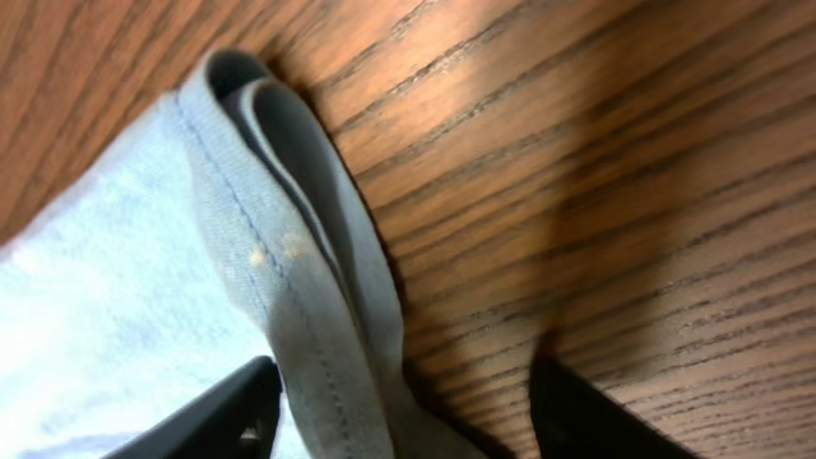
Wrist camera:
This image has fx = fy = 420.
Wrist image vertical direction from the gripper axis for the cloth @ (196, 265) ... up
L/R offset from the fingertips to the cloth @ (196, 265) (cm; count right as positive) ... -5.2
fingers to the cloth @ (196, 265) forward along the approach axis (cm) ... 1.9
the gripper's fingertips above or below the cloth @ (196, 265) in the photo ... below
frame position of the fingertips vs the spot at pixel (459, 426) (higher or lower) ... higher
